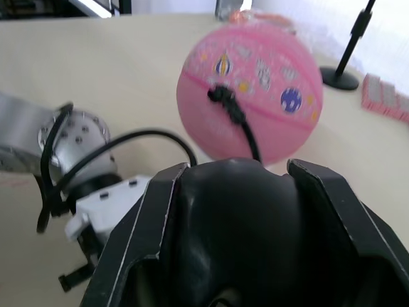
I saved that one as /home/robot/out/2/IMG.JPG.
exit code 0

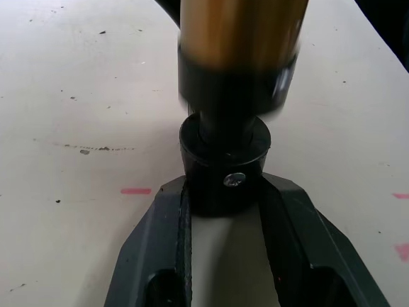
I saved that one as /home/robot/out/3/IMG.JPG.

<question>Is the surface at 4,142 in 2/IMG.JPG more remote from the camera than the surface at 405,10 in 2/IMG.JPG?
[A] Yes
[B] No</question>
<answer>B</answer>
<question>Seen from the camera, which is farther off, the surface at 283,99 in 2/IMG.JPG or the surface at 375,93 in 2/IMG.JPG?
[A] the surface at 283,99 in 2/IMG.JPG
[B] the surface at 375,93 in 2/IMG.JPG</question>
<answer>B</answer>
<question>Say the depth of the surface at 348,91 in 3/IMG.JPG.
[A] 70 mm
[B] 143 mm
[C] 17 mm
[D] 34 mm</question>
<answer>B</answer>
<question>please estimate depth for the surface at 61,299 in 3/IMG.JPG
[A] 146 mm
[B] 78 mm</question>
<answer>B</answer>
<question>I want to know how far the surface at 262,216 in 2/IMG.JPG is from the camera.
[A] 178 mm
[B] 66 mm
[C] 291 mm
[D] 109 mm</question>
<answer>B</answer>
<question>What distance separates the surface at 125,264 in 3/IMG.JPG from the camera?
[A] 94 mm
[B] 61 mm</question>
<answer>B</answer>
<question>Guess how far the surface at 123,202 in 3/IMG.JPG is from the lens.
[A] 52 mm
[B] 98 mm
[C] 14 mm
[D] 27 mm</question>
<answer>B</answer>
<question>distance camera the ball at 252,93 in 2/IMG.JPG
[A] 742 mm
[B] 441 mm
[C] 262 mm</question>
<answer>C</answer>
